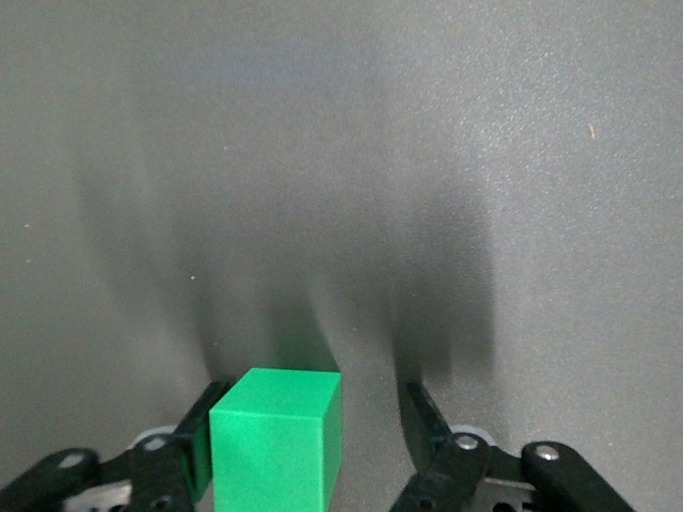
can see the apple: No.
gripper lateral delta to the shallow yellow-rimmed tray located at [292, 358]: Not in the image.
pixel of the green cube: [275, 444]
